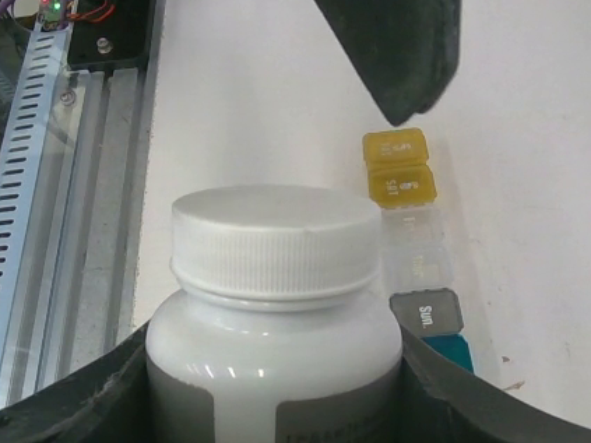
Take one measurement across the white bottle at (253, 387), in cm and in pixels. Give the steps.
Actual size ≈ 4.6 cm
Opposite edges: (151, 387), (396, 387)
Apparent size = 396 − 151 = 245 px
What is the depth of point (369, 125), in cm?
40.2
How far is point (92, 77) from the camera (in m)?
0.465
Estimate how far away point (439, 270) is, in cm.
34.2
